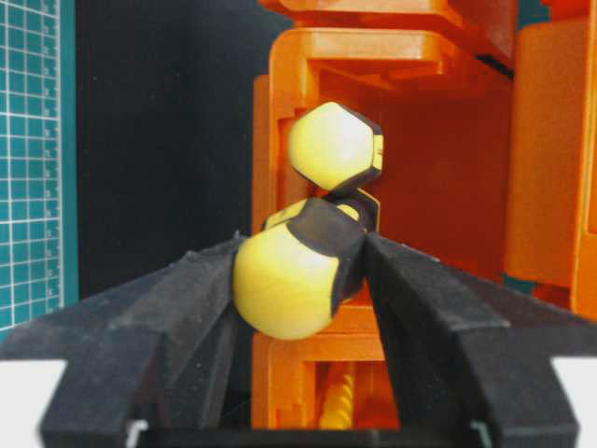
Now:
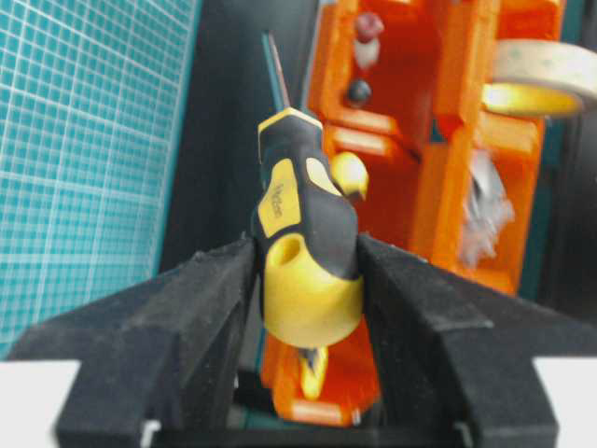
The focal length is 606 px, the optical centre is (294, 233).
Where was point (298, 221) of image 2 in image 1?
moved
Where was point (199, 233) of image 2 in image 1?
[169, 249]
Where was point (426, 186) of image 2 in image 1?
[545, 128]
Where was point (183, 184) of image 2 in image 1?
[116, 179]
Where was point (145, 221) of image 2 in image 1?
[40, 257]
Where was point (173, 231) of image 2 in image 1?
[113, 258]
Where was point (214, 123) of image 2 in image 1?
[163, 71]
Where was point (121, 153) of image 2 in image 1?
out of view
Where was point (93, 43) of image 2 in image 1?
out of view
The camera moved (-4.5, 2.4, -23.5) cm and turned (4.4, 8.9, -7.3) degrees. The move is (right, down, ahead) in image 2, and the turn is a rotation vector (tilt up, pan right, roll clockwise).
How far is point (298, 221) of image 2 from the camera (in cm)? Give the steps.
Same point in image 1: it moved, so can't triangulate
Estimated depth ≈ 14.7 cm
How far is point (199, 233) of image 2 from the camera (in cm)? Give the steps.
Same point in image 1: (169, 249)
Lens distortion: small
With the camera's turn undone = (169, 249) rotated by (-4.4, -8.9, 7.3) degrees = (62, 274)
Shift in x = 62 - 199 = -137 px
Pixels from centre = 62 - 294 = -232 px
Depth = (focal length · move right - pixels from centre · move ahead) / shift = (606 · (-4.5) - (-232) · (-23.5)) / (-137) = (-2727 - 5452) / (-137) = -8179 / (-137) = 59.7 cm
